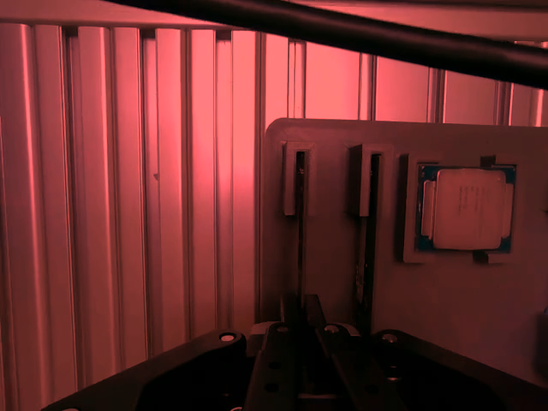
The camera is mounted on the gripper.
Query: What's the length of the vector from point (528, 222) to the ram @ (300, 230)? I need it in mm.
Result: 133 millimeters
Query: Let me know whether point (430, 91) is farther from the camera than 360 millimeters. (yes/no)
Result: no
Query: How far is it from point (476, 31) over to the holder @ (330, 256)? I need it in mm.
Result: 152 millimeters
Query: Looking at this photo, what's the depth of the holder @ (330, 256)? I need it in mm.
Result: 185 millimeters
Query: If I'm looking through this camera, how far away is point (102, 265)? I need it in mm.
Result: 188 millimeters
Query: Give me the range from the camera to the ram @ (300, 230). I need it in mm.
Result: 178 millimeters
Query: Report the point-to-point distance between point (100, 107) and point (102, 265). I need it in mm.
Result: 87 millimeters
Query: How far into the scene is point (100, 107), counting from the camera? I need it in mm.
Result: 181 millimeters
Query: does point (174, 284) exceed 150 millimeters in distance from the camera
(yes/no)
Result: yes
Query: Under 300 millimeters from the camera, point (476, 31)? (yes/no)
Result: yes
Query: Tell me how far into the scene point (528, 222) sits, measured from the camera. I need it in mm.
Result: 191 millimeters
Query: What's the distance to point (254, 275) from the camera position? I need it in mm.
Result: 192 millimeters
